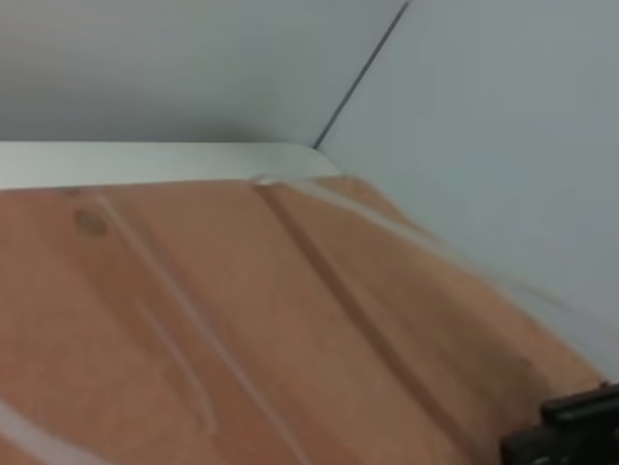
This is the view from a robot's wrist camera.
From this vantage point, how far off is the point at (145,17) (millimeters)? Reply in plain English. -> The range from the camera to the point at (145,17) is 718 millimeters.
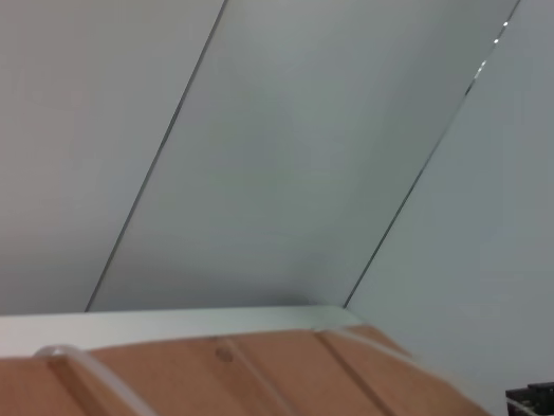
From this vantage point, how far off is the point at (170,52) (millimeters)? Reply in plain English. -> The range from the camera to the point at (170,52) is 636 millimeters.
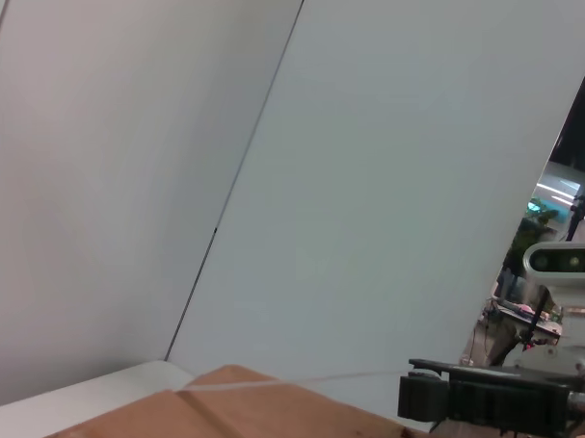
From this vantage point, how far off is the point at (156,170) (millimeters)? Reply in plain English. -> The range from the camera to the point at (156,170) is 776 millimeters.
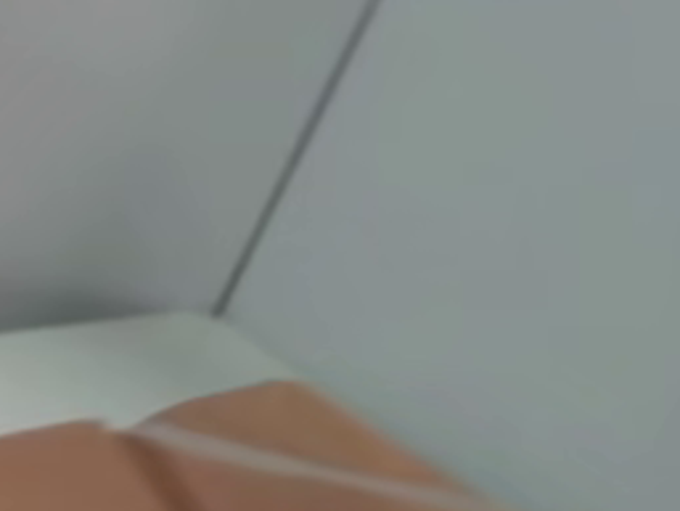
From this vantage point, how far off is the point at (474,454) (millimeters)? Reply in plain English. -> The range from the camera to the point at (474,454) is 840 millimeters.
